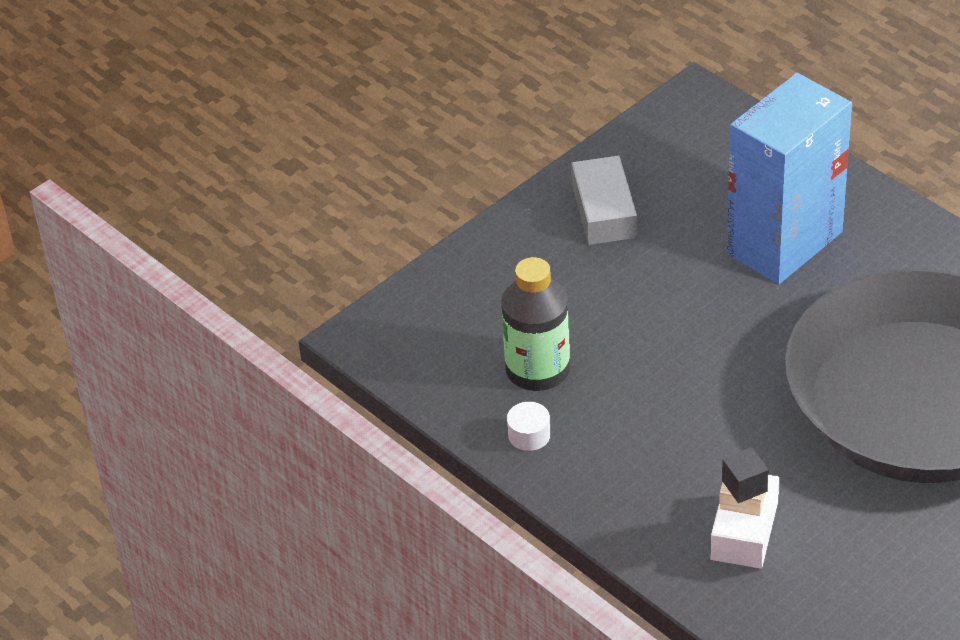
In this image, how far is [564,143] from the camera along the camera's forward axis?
387.2cm

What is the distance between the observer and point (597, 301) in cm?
231.6

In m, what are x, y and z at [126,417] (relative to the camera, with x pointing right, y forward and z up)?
(-0.293, 2.077, -0.081)

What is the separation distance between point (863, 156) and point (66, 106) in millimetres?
1260

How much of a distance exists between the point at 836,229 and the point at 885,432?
0.822ft

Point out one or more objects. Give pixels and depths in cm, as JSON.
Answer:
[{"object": "cap", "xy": [528, 426], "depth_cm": 218.1}, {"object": "block", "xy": [745, 532], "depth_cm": 207.0}]

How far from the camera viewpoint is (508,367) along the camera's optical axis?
2242 mm

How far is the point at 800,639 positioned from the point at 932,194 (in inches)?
71.69

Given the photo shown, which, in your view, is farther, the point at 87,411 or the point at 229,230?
the point at 229,230

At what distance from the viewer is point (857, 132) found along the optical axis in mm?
3855

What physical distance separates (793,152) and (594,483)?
34.3 cm

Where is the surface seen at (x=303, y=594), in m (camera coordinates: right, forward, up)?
(-0.141, 1.997, -0.219)

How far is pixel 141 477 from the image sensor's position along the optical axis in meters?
2.13

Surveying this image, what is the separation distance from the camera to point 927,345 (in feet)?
7.38

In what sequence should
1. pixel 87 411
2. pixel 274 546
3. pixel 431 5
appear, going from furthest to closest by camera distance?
pixel 431 5 → pixel 87 411 → pixel 274 546

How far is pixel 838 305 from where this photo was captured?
2251 mm

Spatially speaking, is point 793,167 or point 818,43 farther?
point 818,43

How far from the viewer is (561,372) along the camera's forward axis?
7.341ft
